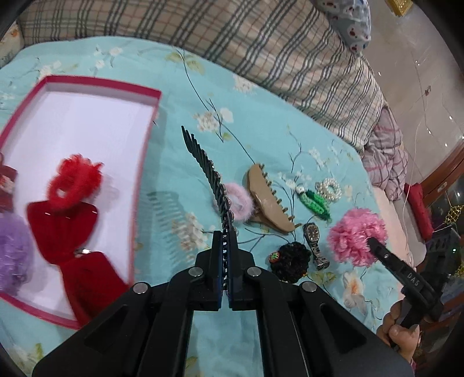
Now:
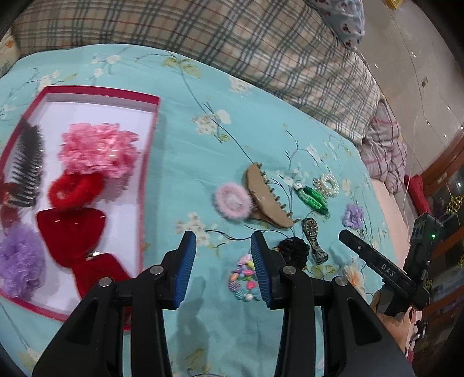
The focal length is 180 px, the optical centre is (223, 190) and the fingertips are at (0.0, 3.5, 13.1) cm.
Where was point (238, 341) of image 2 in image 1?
[233, 350]
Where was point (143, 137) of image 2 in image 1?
[141, 132]
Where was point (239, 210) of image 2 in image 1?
[240, 212]
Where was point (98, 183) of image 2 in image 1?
[93, 178]
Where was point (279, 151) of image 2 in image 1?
[282, 152]
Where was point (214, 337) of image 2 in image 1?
[208, 346]
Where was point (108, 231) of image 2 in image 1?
[99, 228]
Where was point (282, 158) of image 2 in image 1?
[284, 160]
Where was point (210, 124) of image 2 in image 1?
[212, 121]
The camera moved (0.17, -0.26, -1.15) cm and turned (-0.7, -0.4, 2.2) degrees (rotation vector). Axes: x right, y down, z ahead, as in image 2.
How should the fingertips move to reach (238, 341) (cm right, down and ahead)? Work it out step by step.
Same point in image 1: (233, 350)
Lens distortion: too large to triangulate
Depth ≈ 15.2 cm
Right of the camera ≈ 1.7 cm
Down from the camera ≈ 17.4 cm
From the fingertips = (right, down, depth) - fingertips = (1.7, 17.4, 15.2) - (0.0, 3.5, 13.1) = (1.7, 13.9, 2.1) cm
Is that point where the fingertips would close? no
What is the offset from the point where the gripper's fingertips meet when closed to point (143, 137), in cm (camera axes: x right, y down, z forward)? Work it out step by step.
Same point in image 1: (141, 132)
Lens distortion: too large to triangulate
Depth ≈ 21.3 cm
Right of the camera ≈ -10.6 cm
Down from the camera ≈ -6.9 cm
From the fingertips = (right, down, depth) - fingertips = (-10.6, -6.9, 21.3) - (0.0, 3.5, 13.1) = (-10.6, -10.4, 8.2) cm
Is that point where the fingertips would close? no
